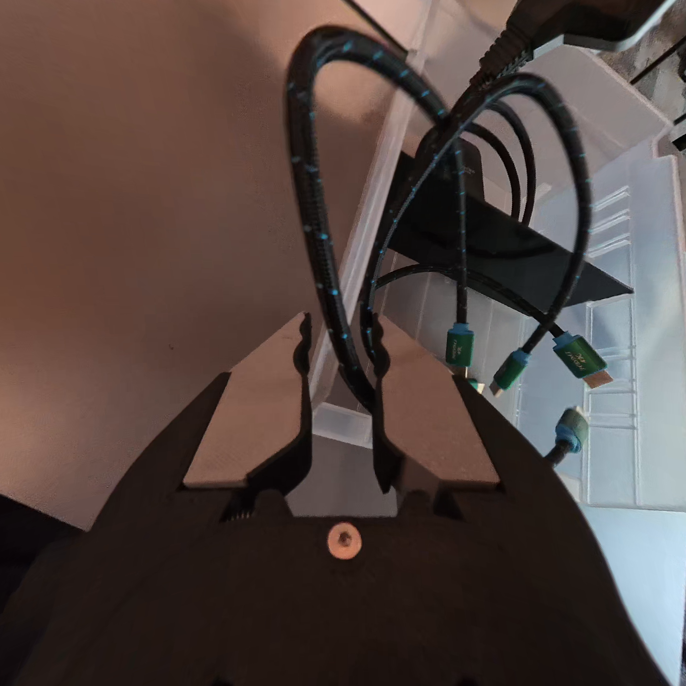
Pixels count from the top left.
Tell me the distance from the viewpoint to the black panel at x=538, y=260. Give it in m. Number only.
0.198

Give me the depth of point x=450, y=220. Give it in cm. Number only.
18.4

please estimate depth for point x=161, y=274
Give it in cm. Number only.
17.7

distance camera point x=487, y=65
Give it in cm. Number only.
18.3

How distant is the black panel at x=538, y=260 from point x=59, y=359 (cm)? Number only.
29.6

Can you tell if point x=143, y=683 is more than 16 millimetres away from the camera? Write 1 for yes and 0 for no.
1

